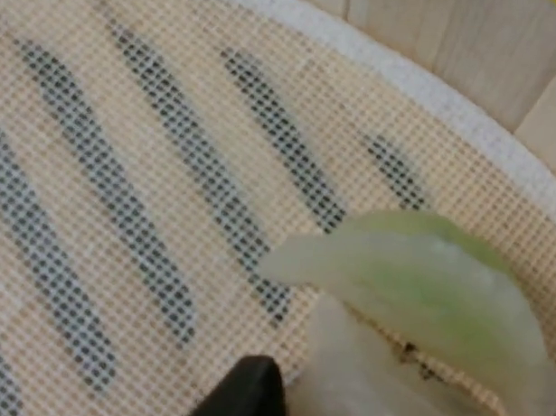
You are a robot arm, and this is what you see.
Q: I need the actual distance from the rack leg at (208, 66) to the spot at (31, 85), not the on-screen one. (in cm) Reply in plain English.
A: I can't find the rack leg in this picture.
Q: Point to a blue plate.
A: I don't see any blue plate in this image.
Q: Does the photo show a green dumpling? (yes/no)
A: Yes
Q: Is distance camera to the spot at (180, 260) smaller than 20 cm? (yes/no)
A: Yes
